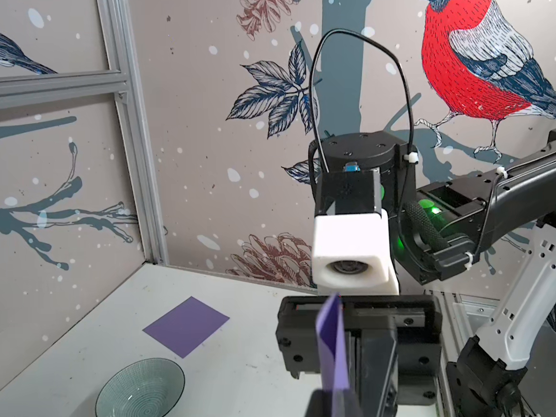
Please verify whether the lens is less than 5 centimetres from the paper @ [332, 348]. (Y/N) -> N
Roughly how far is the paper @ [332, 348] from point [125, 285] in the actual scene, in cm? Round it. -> Approximately 82 centimetres
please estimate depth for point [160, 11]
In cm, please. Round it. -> Approximately 71 centimetres
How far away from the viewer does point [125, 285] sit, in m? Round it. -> Approximately 0.83 metres
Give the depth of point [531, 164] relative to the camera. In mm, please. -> Approximately 300 millimetres
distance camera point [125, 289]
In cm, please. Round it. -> Approximately 81 centimetres
